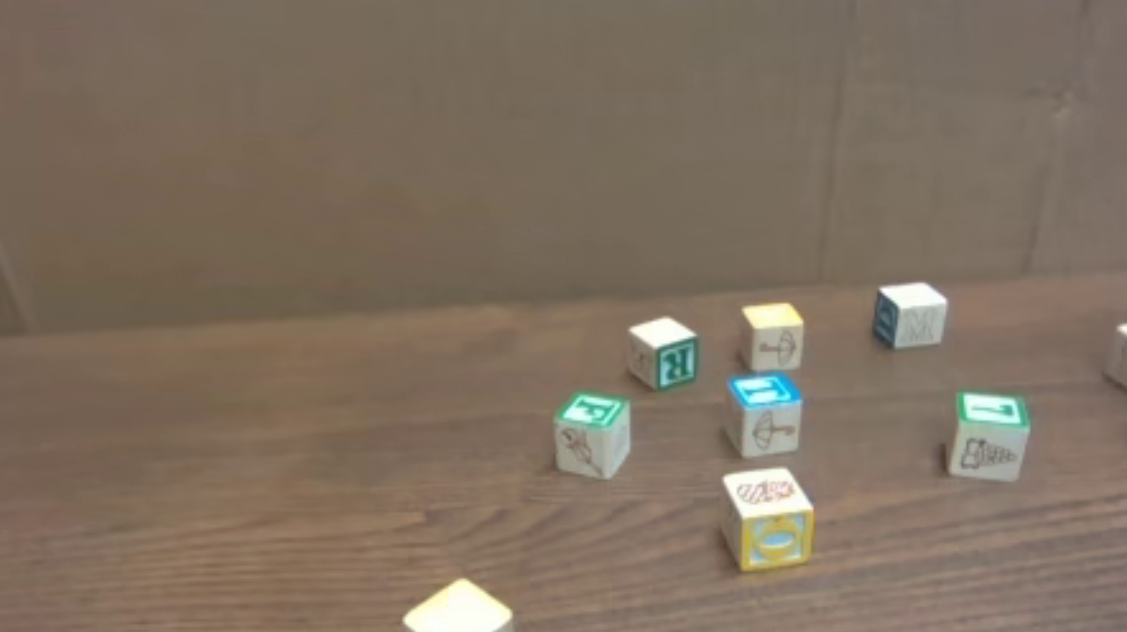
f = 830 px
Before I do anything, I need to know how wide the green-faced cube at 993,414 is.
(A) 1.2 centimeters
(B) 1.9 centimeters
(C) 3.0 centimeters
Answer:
C
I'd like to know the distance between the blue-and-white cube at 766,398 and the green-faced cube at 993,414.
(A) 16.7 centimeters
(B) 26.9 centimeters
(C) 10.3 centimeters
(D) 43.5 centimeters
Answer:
C
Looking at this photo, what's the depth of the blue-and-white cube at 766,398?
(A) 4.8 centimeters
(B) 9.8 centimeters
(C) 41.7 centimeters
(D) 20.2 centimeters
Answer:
C
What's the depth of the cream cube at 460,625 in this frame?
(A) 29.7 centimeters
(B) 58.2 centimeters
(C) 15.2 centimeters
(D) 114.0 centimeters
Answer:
A
